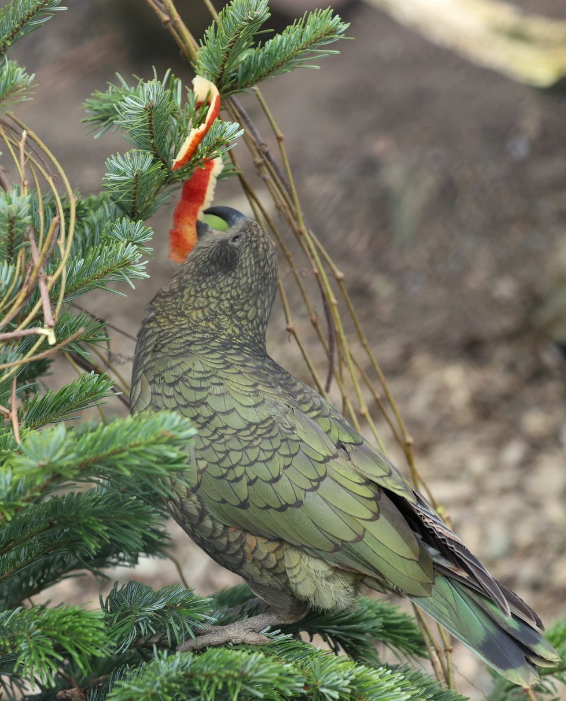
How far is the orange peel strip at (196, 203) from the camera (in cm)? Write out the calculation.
Edges: (210, 159), (175, 262)
Real size ≈ 9.6 cm
Size in the image = √((210 − 175)² + (262 − 159)²) = 109 px
Focal length ≈ 6940 px
Distance = focal length × real size ÷ size in the image = 6940 × 9.6 ÷ 109 = 611.2 cm
